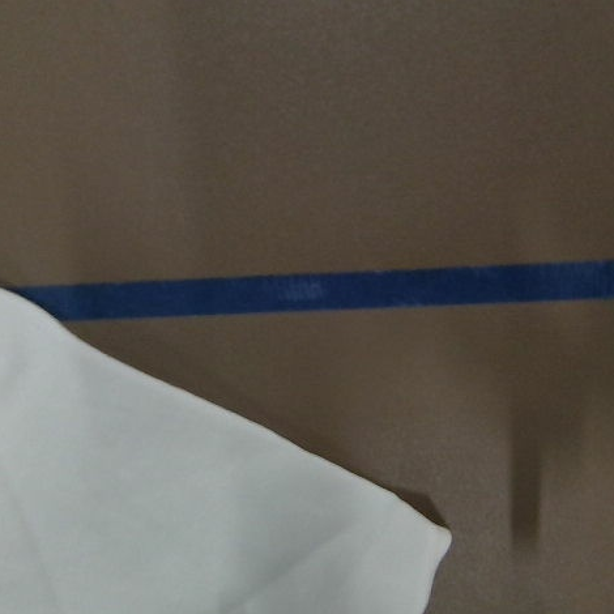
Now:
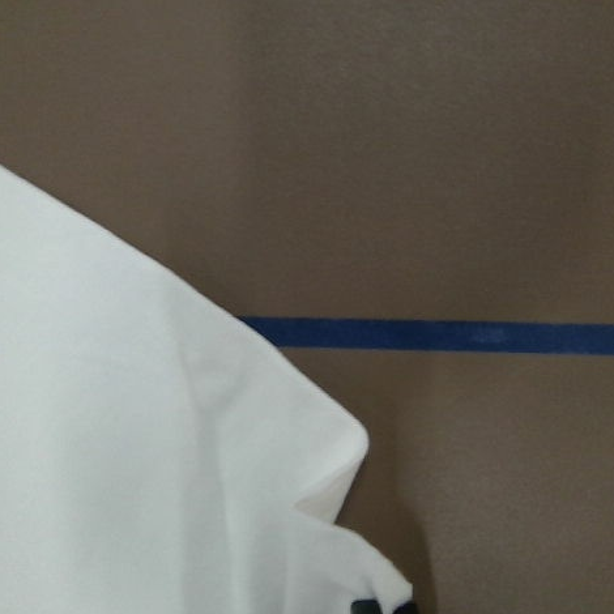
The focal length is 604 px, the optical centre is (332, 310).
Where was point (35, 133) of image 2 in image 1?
out of view
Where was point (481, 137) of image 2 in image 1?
[269, 47]
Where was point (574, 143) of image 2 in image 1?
[381, 47]
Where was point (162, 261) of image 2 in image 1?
out of view
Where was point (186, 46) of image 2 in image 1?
out of view
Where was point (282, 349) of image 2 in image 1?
[62, 323]
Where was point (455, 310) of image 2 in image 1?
[260, 263]
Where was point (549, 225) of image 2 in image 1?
[361, 152]
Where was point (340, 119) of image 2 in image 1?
[95, 34]
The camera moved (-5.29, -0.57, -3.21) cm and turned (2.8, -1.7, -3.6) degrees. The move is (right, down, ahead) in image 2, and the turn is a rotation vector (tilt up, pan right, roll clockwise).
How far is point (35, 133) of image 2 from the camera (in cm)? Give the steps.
In image 1: out of view, so can't triangulate
Depth ≈ 19.6 cm
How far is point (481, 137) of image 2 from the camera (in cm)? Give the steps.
In image 1: (269, 47)
Lens distortion: small
Without the rotation = (269, 47) rotated by (-2.8, 1.7, 3.6) degrees = (303, 79)
Shift in x = 303 - 481 = -178 px
Pixels from centre = 303 - 332 = -29 px
Depth = (focal length × move right - pixels from centre × move ahead) / shift = (604 × (-5.29) - (-29) × (-3.21)) / (-178) = (-3195.16 - 93.09) / (-178) = -3288.25 / (-178) = 18.5 cm
